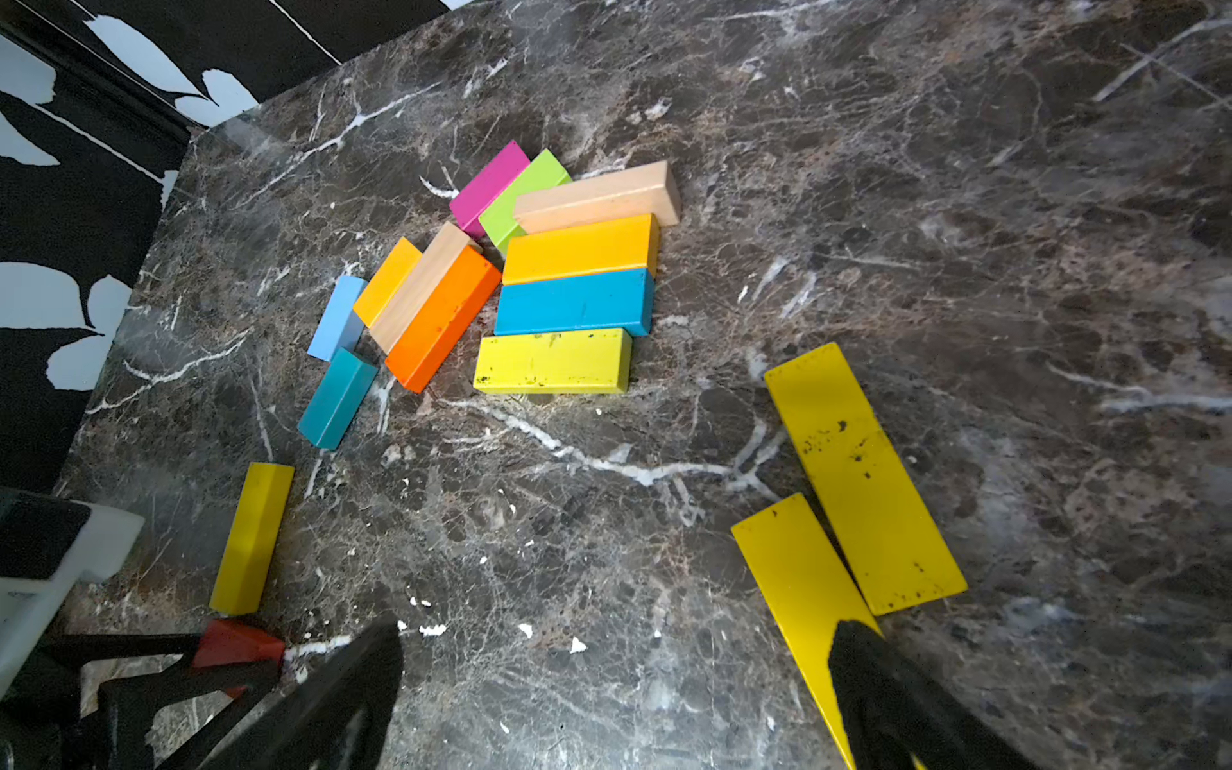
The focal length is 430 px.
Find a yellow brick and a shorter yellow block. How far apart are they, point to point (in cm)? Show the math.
Yellow brick: pixel (802, 575), depth ≈ 15.8 cm
Shorter yellow block: pixel (562, 362), depth ≈ 22.4 cm
Offset in the image plane ≈ 12.2 cm
Depth offset = 22.4 - 15.8 = 6.6 cm
Straight-line distance = sqrt(offset in the image plane^2 + depth offset^2) = sqrt(12.2^2 + 6.6^2) = 13.9 cm
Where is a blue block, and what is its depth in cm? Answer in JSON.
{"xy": [605, 300], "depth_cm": 22.3}
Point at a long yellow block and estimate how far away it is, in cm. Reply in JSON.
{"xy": [900, 559], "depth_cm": 14.7}
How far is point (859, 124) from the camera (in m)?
0.209
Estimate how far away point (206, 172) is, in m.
0.521
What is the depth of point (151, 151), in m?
0.576
